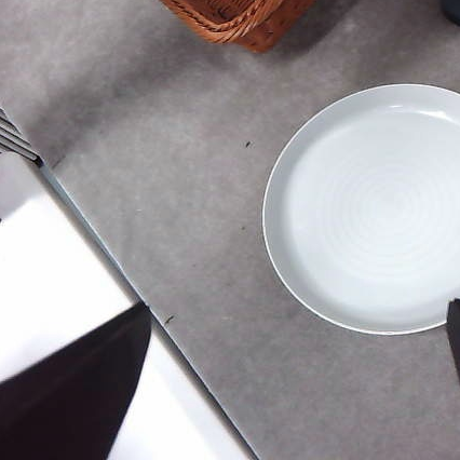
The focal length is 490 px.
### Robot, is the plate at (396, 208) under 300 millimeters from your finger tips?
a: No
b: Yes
b

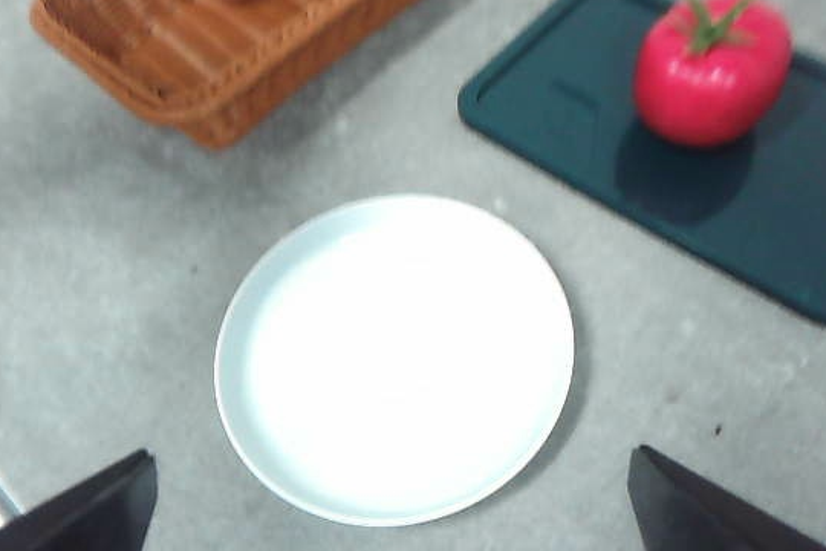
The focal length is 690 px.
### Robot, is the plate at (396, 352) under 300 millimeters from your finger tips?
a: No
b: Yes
b

